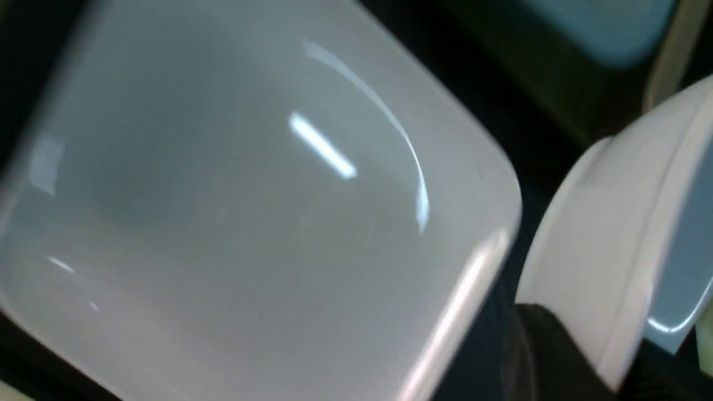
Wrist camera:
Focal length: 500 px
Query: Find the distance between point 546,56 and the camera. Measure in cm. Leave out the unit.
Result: 31.2
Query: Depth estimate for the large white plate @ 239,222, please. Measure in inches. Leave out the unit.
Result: 11.5
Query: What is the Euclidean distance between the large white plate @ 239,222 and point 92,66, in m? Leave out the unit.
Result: 0.109
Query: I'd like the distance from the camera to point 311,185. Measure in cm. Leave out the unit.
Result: 29.8
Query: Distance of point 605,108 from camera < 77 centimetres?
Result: yes
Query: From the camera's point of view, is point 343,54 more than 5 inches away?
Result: yes
